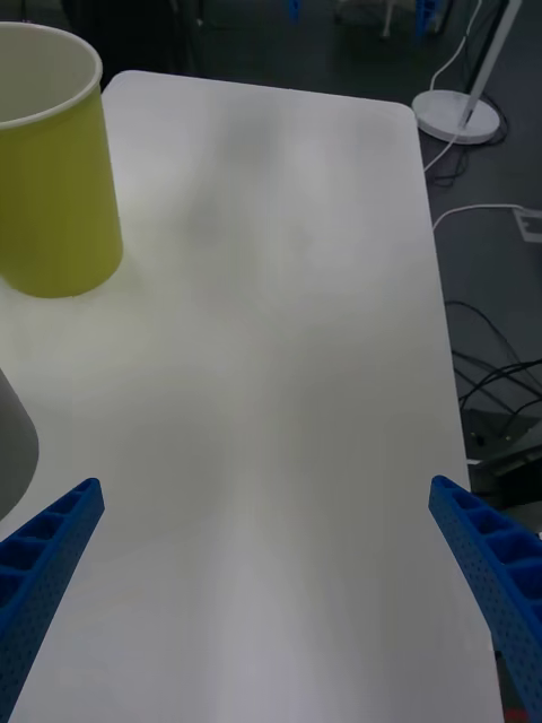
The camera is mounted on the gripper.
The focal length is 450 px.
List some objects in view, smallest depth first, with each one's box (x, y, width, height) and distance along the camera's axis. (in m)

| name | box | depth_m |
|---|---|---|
| yellow-green paper cup | [0, 23, 122, 274] | 0.478 |
| black cable | [452, 350, 90, 49] | 1.476 |
| black cable | [445, 299, 97, 92] | 1.506 |
| black cable | [428, 2, 82, 187] | 2.046 |
| white round stand base | [412, 90, 88, 55] | 2.267 |

